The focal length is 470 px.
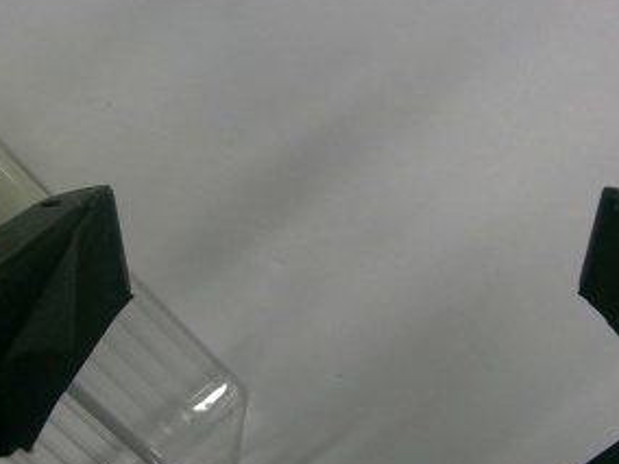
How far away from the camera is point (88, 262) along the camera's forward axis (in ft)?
0.264

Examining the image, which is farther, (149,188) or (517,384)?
(517,384)

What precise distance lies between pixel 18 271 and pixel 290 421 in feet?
0.532

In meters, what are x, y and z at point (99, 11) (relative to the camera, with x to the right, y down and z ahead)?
(-0.074, -0.078, 0.169)

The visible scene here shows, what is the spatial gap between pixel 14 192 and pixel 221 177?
7.6 cm

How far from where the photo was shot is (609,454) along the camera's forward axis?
21.3 centimetres

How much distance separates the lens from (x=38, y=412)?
0.067 meters

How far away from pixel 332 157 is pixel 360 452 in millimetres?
130

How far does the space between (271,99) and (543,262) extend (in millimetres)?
131

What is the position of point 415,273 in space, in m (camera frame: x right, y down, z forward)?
(0.044, 0.017, 0.193)

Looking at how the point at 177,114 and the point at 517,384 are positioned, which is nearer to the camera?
the point at 177,114

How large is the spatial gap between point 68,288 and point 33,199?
0.413ft

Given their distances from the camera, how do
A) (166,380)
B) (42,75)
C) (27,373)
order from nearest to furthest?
(27,373), (42,75), (166,380)

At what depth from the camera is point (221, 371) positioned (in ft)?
0.645

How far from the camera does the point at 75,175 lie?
0.180 m

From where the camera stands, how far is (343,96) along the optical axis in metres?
0.178

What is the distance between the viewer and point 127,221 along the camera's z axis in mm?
184

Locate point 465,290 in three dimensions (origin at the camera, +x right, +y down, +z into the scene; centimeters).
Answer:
(6.6, 2.5, 19.6)

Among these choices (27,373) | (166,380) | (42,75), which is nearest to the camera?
(27,373)

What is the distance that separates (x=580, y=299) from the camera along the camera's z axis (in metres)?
0.199

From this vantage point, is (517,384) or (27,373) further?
(517,384)

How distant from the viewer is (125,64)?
0.566 feet
